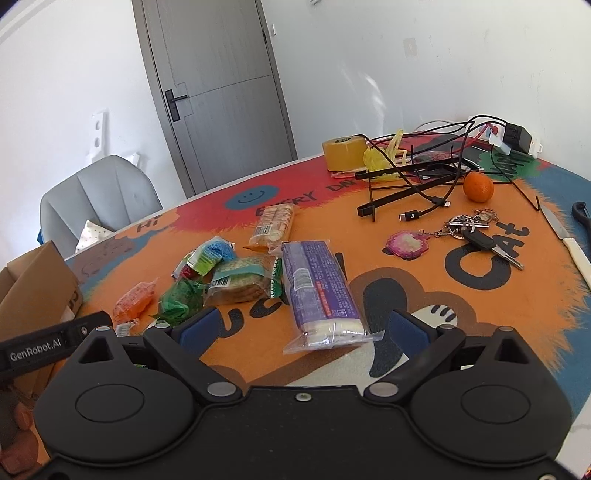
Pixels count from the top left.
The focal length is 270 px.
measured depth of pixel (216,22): 133 cm
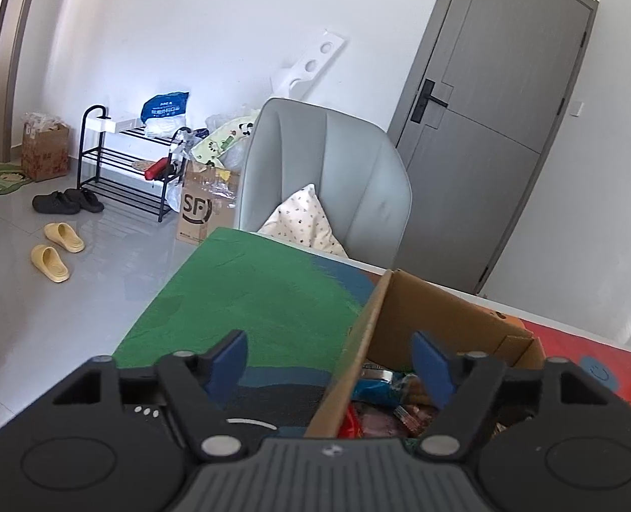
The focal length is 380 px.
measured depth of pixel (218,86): 172 cm
